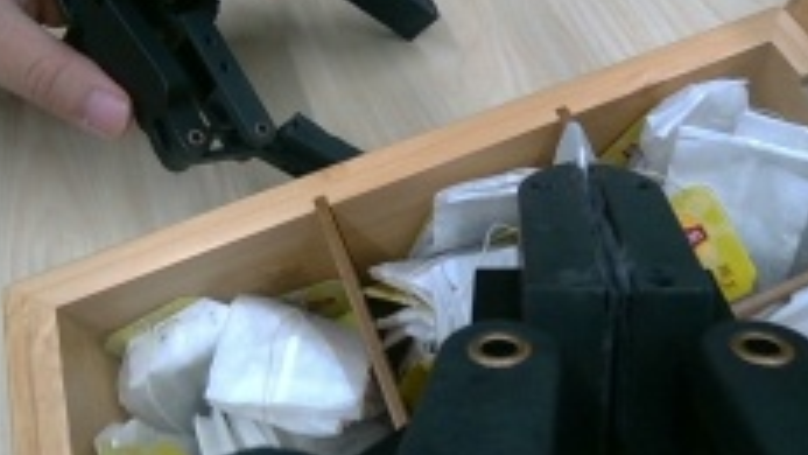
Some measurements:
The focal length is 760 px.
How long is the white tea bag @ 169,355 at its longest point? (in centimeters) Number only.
3.0
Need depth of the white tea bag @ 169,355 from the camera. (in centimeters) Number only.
19.6
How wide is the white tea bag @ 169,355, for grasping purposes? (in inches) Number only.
0.8
